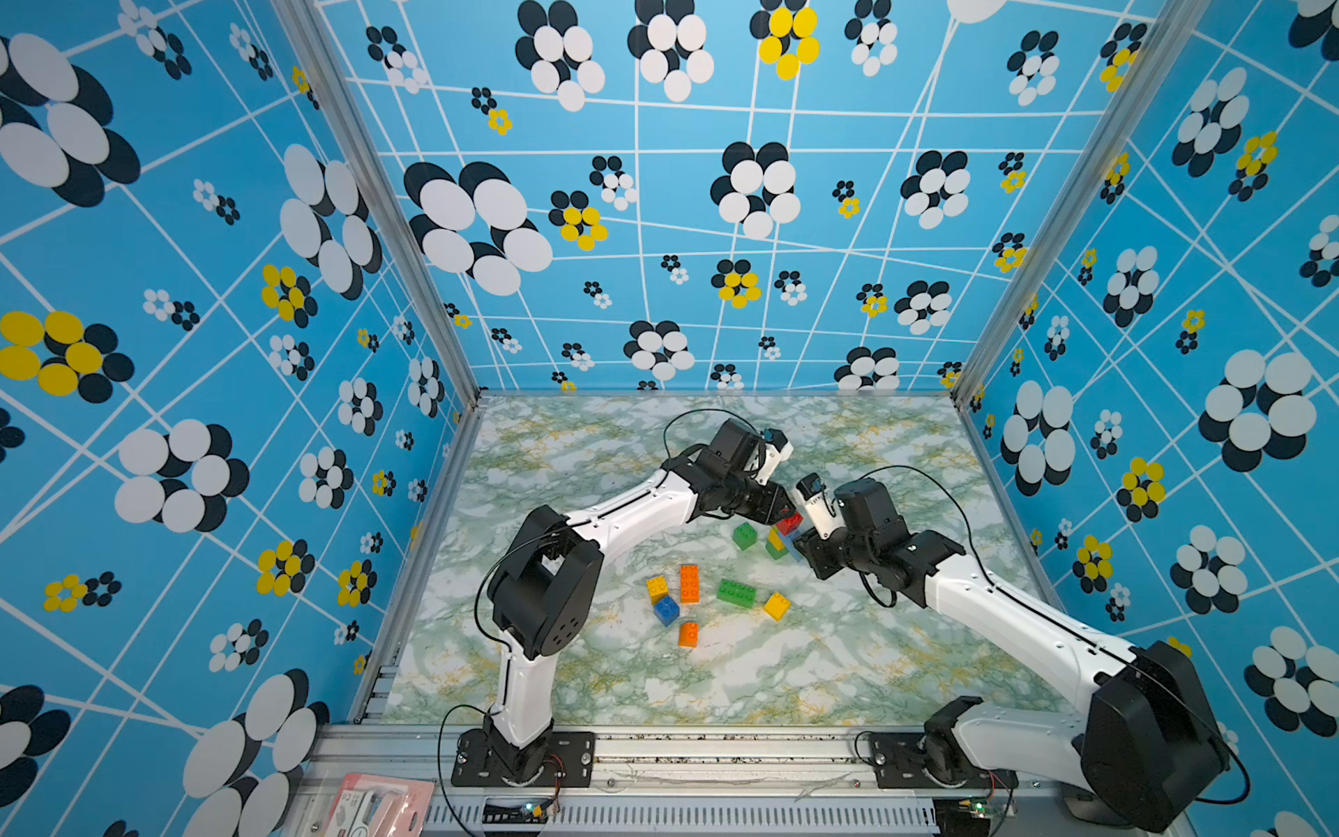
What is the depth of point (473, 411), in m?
1.232
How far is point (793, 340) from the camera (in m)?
1.166
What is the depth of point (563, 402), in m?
1.216
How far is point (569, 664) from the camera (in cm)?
84.4
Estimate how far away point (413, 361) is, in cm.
103.7
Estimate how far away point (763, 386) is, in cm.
126.4
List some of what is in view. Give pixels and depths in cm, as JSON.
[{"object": "orange long lego brick", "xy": [690, 577], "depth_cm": 92.3}, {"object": "green square lego brick", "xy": [745, 536], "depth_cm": 95.4}, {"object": "small orange lego brick", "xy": [689, 633], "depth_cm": 84.9}, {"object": "yellow lego brick", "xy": [776, 607], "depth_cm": 88.5}, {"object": "green long lego brick", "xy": [729, 591], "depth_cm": 90.1}, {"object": "blue lego brick", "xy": [667, 610], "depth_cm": 86.2}]
